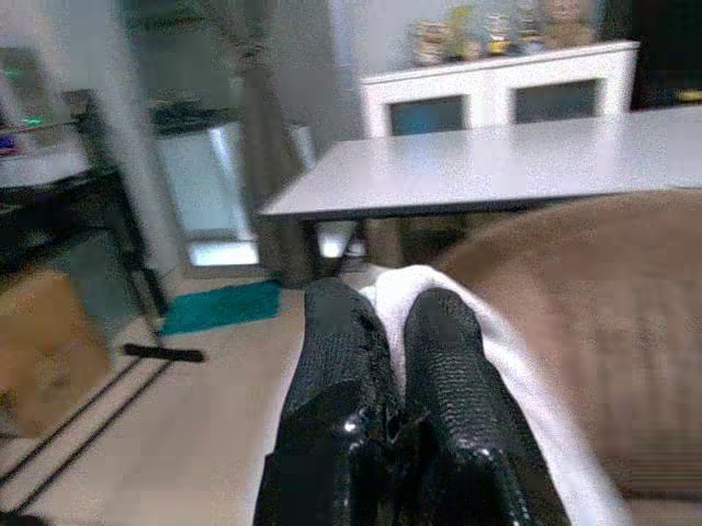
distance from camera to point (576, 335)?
about 558 millimeters
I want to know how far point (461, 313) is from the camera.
about 79 millimeters
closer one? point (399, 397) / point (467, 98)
point (399, 397)
